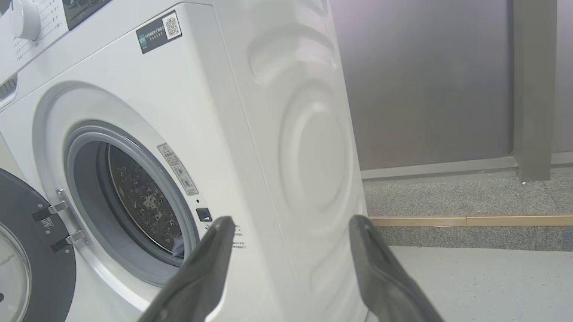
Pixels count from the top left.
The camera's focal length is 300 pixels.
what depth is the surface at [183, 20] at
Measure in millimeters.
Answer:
Looks like 303 mm.
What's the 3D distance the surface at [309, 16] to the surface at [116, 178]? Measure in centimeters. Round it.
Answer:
Best guess: 51 cm.
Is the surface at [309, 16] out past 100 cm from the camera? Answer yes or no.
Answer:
no
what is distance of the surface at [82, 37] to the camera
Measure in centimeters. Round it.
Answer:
That's 38 cm.
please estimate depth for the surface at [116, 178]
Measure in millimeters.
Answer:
Somewhere near 636 mm.
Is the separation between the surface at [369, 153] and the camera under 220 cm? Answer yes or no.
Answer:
yes
